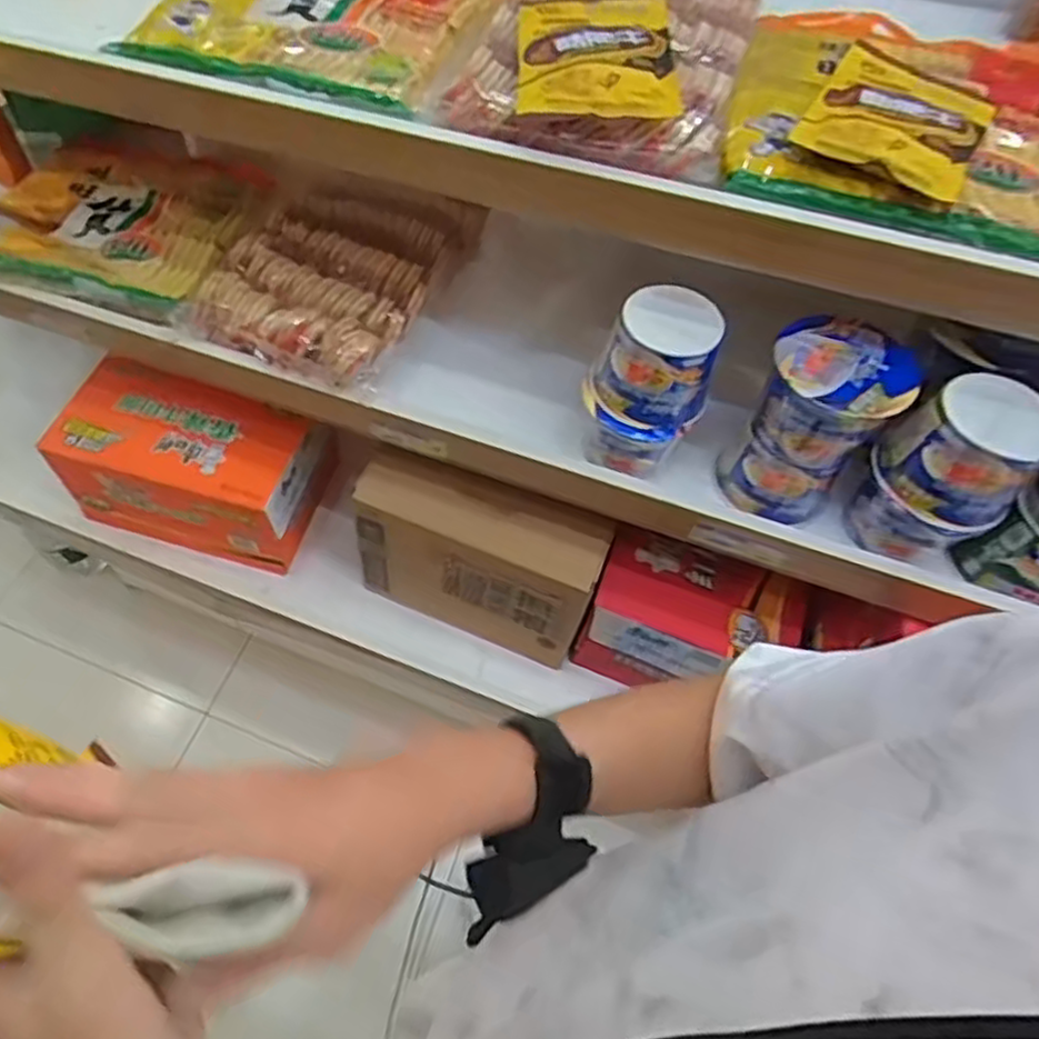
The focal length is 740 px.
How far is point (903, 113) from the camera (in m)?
0.72
